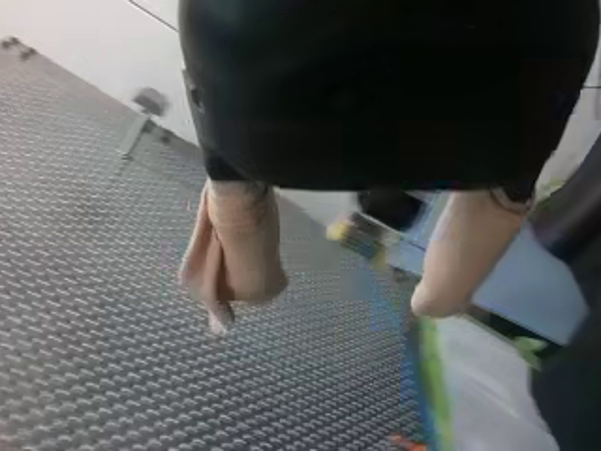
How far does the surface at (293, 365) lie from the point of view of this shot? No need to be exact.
70 cm
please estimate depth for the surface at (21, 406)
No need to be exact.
47 cm
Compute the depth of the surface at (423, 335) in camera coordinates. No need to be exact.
95 cm
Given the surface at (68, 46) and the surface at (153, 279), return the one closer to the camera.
The surface at (153, 279)
